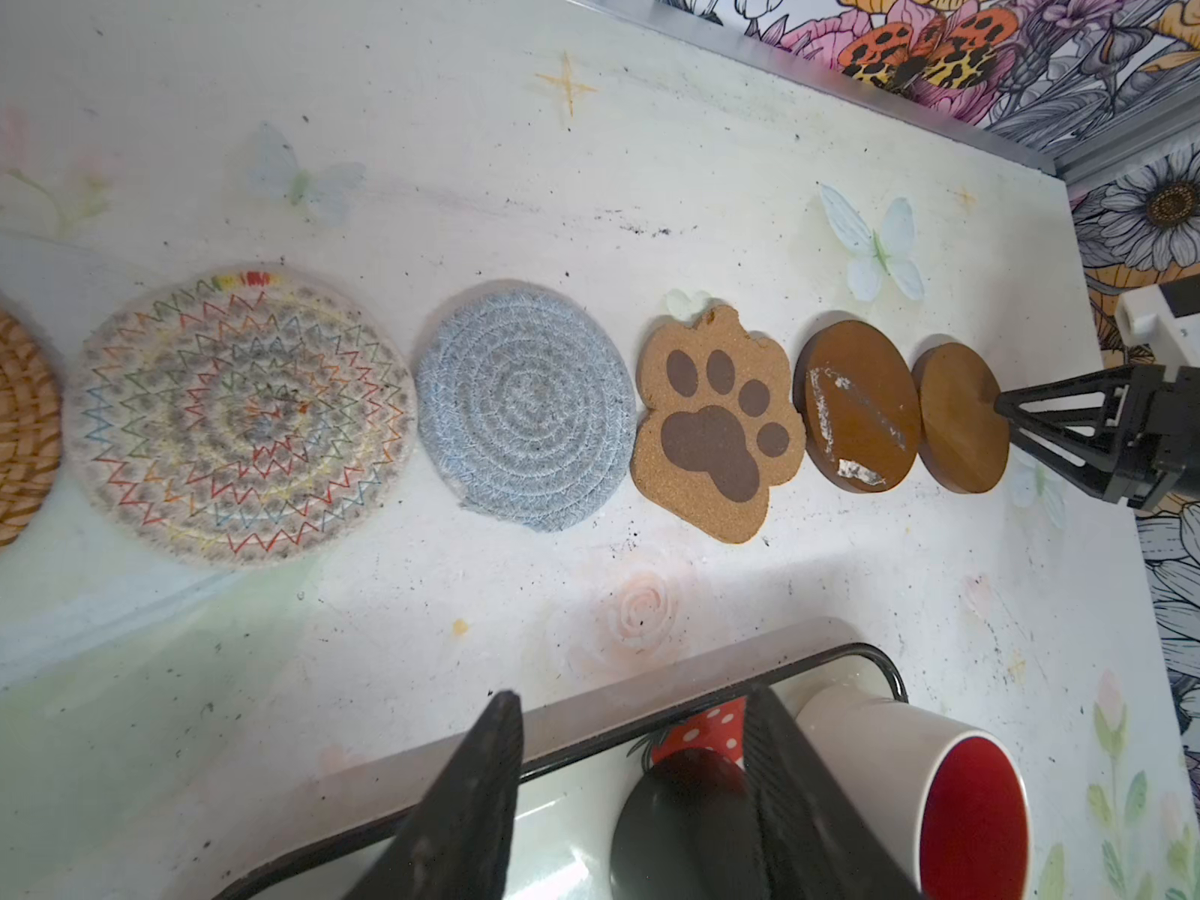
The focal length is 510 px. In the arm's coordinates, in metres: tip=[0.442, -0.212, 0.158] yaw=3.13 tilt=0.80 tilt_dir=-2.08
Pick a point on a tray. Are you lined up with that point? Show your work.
Tray: pixel (565, 841)
Spot straight below the gripper: (484, 627)
Error right in the picture ≈ 0.039 m
Error up in the picture ≈ -0.086 m
Picture right, in the arm's axes = (cos(yaw), sin(yaw)) = (cos(3.13), sin(3.13)) = (-1.000, 0.012)
Picture up, in the arm's axes = (-sin(yaw), cos(yaw)) = (-0.012, -1.000)
Move = error right × picture right + error up × picture up = 0.039 × (-1.000, 0.012) + (-0.086) × (-0.012, -1.000) = (-0.038, 0.086) m
Target = tip + move = (0.442, -0.212) + (-0.038, 0.086) = (0.404, -0.126) m
Distance to move = √((-0.038)² + 0.086²) = 0.094 m
Lined up (within 0.02 m)? 0.094 ≥ 0.02, so no
